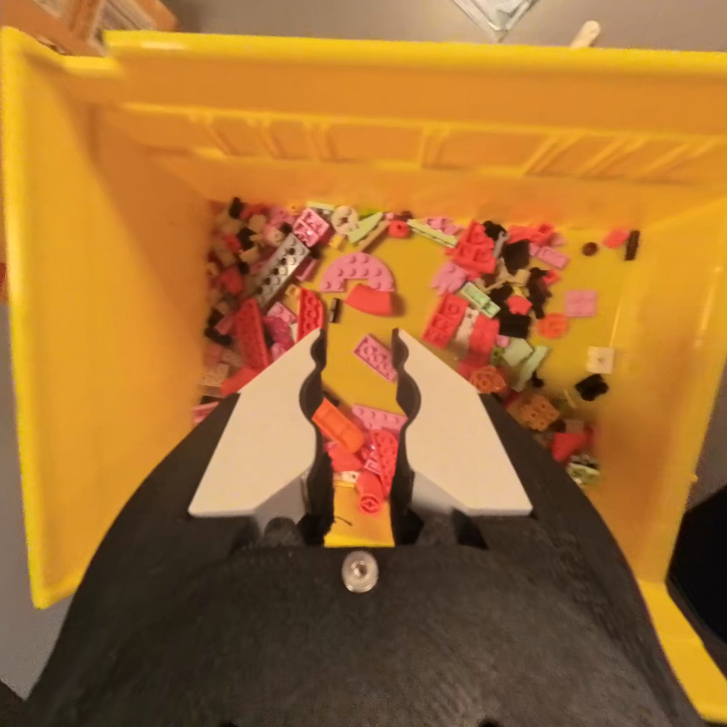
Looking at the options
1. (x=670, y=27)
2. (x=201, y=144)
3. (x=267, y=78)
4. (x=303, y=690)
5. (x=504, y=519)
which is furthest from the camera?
(x=670, y=27)

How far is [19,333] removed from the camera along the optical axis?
110 mm

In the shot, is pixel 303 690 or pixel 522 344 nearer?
pixel 303 690

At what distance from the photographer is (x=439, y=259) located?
19.1 cm

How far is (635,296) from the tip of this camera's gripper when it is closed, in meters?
0.16

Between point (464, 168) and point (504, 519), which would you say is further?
point (464, 168)

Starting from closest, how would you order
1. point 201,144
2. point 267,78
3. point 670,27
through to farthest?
1. point 267,78
2. point 201,144
3. point 670,27

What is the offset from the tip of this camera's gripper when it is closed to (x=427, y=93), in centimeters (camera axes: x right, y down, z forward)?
(2.2, -7.8, -4.7)

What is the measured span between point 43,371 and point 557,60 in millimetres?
204

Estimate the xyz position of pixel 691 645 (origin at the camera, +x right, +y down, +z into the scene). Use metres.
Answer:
(0.142, 0.122, 0.132)

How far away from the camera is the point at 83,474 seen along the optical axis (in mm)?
138

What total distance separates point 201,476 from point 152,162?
16.1 centimetres

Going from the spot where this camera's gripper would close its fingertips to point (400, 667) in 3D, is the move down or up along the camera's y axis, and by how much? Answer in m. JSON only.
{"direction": "down", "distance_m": 0.056}

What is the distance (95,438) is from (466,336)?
20.2cm

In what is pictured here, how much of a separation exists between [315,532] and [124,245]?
0.18 m

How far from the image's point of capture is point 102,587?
0.05 m

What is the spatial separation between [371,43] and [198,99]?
0.230ft

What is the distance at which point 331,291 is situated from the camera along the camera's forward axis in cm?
19.6

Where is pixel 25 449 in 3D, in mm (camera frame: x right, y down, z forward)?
(-129, 33, 117)

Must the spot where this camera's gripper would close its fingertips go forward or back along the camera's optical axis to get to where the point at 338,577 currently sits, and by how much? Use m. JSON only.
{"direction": "back", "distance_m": 0.103}

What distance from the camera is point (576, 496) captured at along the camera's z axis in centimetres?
6.6

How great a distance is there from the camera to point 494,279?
18.7 cm

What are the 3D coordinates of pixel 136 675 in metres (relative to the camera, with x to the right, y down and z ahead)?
(-0.030, 0.041, 0.040)

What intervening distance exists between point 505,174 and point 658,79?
5.7 centimetres

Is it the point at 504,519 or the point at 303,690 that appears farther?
the point at 504,519

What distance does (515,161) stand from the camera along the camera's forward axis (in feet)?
0.44

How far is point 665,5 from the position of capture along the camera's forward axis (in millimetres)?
166
